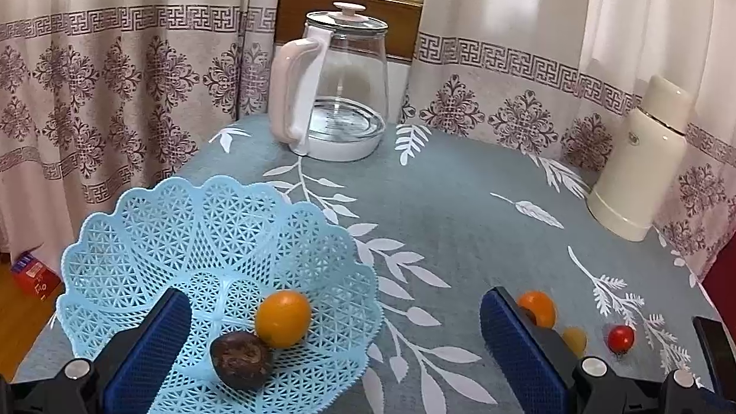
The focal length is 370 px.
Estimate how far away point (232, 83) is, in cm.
65.7
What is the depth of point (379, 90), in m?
0.507
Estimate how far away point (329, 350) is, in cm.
22.9
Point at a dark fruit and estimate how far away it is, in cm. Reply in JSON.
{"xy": [239, 356], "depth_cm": 20.3}
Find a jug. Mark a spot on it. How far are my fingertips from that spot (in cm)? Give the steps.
Where the fingertips would meet: at (331, 285), depth ~ 13.1 cm
Jug: at (328, 105), depth ~ 49.3 cm
Forward = object depth - fingertip depth = 49.3 - 13.1 = 36.2 cm
Right of the fingertips ~ -0.5 cm
Down from the fingertips ~ -15.1 cm
Distance = sqrt(forward**2 + right**2 + down**2) = sqrt(36.2**2 + (-0.5)**2 + (-15.1)**2) = 39.2 cm
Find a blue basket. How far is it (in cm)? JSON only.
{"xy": [225, 241], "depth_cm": 30.5}
